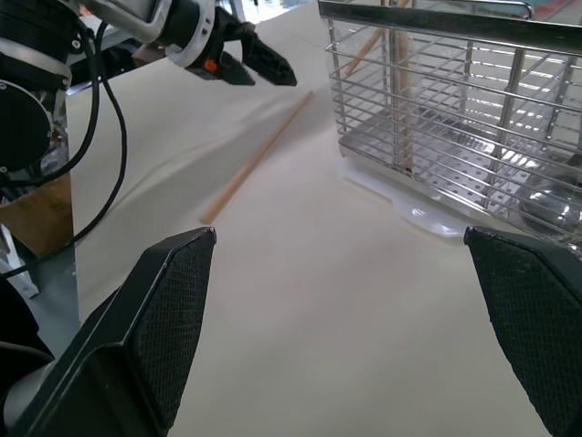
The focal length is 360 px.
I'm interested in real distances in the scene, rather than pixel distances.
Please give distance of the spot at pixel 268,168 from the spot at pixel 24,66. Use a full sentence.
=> In the real scene, the spot at pixel 268,168 and the spot at pixel 24,66 are separated by 20.9 cm, point to point.
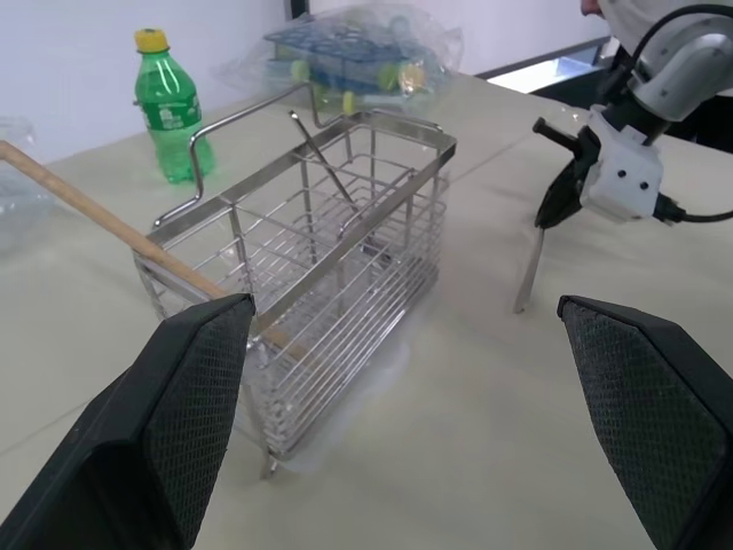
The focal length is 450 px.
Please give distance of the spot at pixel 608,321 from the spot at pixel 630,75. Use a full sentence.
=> In the real scene, the spot at pixel 608,321 and the spot at pixel 630,75 are separated by 32.2 cm, point to point.
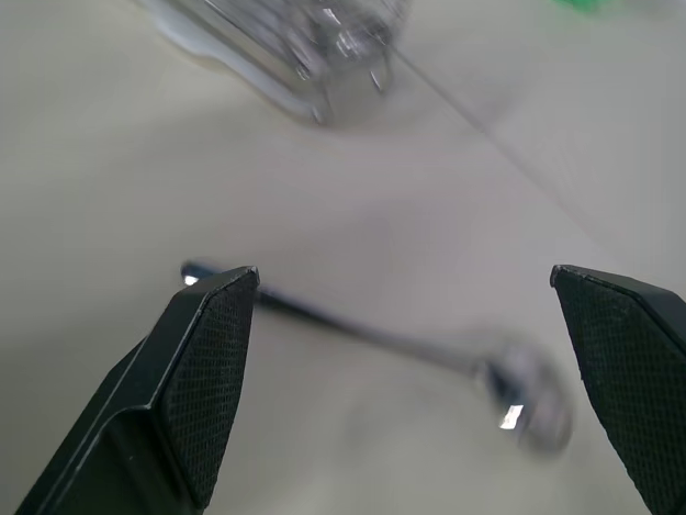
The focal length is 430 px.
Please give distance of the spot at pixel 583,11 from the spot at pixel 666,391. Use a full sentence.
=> In the real scene, the spot at pixel 583,11 and the spot at pixel 666,391 are separated by 52.3 cm, point to point.
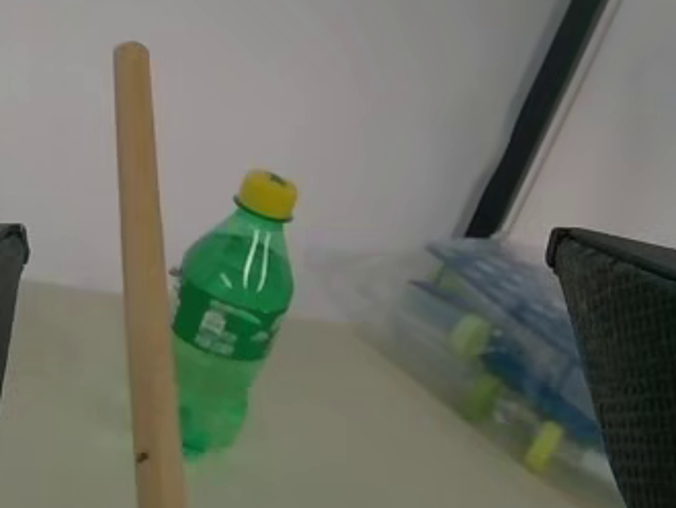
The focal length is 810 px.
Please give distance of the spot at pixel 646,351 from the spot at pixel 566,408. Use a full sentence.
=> In the real scene, the spot at pixel 646,351 and the spot at pixel 566,408 are separated by 52.2 cm, point to point.
